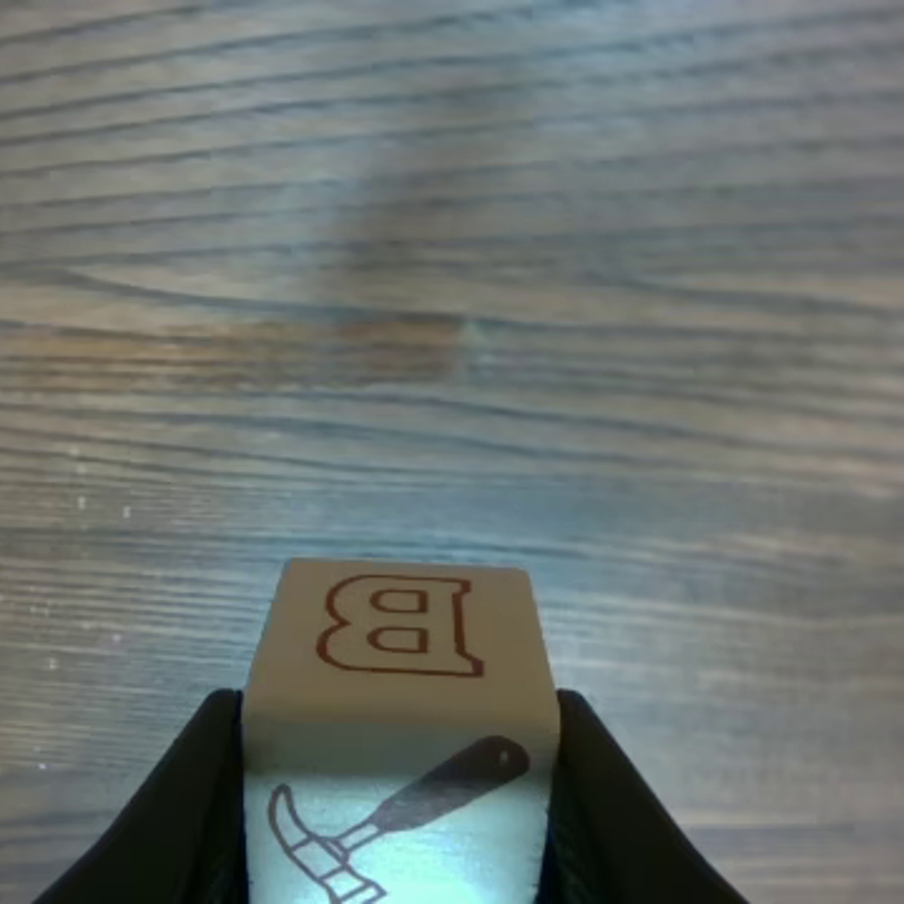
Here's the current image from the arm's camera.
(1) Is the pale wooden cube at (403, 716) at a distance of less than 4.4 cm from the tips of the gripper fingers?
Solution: Yep.
